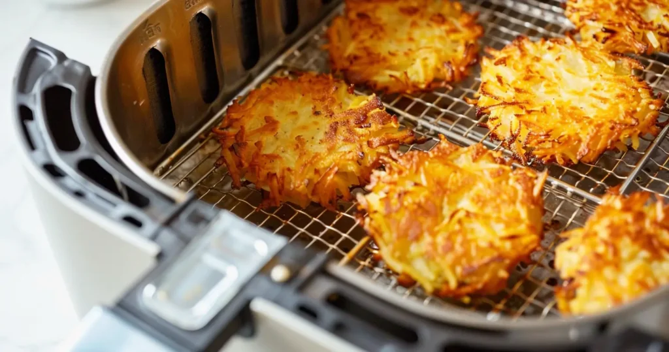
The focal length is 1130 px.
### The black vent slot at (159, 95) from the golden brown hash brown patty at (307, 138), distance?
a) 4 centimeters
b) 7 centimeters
b)

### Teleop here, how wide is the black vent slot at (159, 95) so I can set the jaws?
1 centimeter

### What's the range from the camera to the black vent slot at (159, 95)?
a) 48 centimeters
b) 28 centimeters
a)

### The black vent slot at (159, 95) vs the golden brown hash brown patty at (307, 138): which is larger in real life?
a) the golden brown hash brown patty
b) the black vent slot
a)

